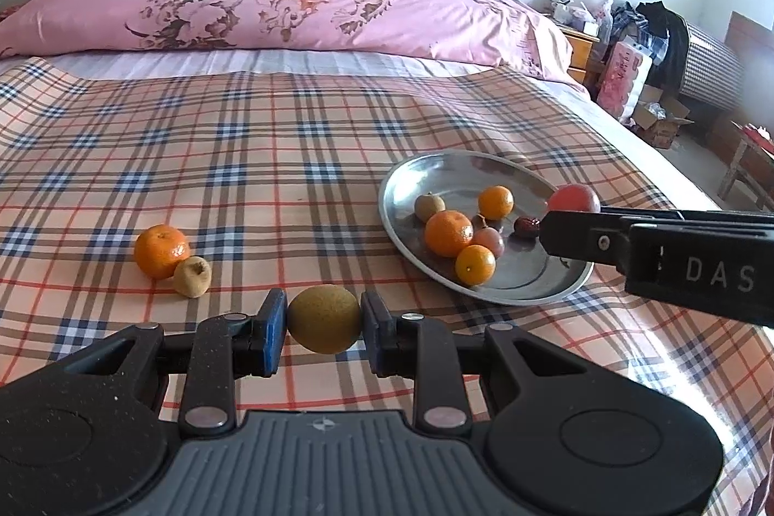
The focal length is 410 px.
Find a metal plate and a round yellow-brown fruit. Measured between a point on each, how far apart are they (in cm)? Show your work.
Metal plate: at (397, 186), depth ≈ 38.2 cm
Round yellow-brown fruit: at (322, 314), depth ≈ 13.3 cm
Offset across the image ≈ 8.4 cm
Depth offset = 38.2 − 13.3 = 24.9 cm
Straight-line distance = √(offset across the image² + depth offset²) = √(8.4² + 24.9²) = 26.3 cm
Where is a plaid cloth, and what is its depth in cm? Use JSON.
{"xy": [185, 139], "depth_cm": 46.4}
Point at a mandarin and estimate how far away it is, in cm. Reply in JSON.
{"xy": [162, 251], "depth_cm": 27.8}
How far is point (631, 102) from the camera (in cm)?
189.3
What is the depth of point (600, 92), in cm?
207.4
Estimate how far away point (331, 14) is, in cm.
81.4
